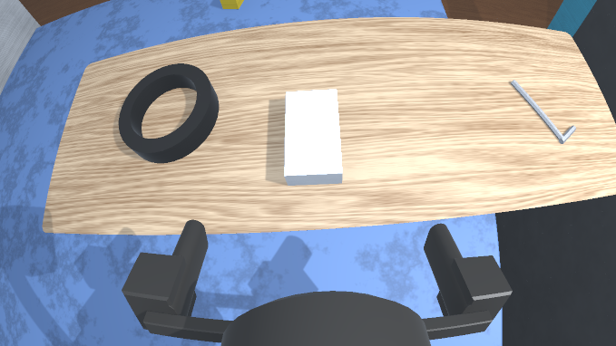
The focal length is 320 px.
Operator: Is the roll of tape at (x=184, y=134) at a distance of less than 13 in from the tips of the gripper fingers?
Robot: yep
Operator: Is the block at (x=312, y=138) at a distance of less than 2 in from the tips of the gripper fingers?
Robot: nope
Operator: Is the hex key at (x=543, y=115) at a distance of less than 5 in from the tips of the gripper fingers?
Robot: nope
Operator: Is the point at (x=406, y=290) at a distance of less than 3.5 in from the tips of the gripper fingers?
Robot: nope
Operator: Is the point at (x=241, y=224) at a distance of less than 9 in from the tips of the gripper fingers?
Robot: yep
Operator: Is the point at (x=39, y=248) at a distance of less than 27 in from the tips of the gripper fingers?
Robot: yep
